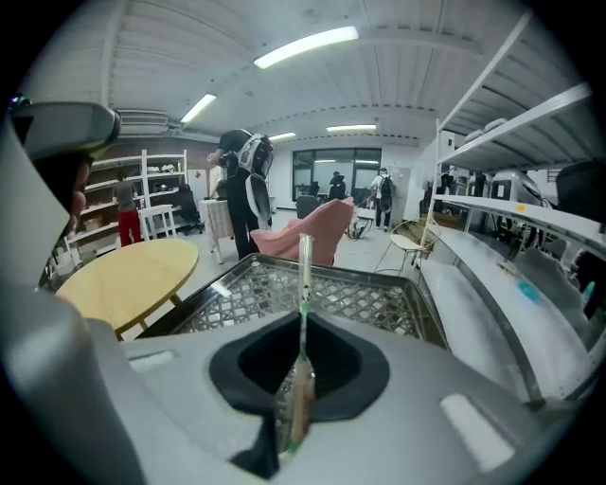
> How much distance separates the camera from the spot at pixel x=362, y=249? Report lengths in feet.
Maybe 7.5 feet.
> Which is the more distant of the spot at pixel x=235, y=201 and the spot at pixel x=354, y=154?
The spot at pixel x=354, y=154 is the more distant one.
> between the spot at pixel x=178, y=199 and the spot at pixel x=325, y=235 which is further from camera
The spot at pixel x=178, y=199, by depth.
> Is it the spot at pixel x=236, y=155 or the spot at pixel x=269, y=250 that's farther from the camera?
Looks like the spot at pixel x=236, y=155.
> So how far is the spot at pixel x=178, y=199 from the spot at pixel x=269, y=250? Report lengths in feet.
My estimate is 10.4 feet.
